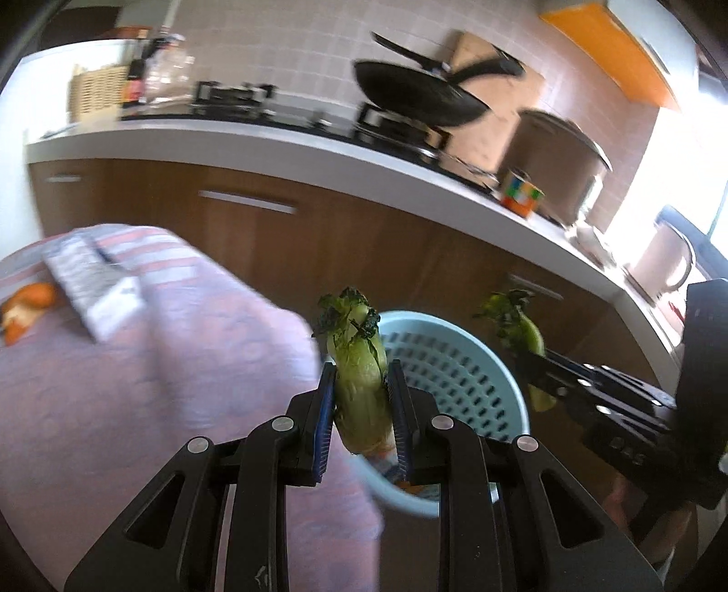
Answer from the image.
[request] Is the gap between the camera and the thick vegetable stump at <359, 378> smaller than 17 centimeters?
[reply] yes
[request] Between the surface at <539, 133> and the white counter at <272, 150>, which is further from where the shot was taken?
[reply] the surface at <539, 133>
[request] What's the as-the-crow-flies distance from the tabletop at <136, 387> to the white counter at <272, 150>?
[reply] around 29.8 centimeters
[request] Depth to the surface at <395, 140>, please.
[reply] around 48.7 centimeters
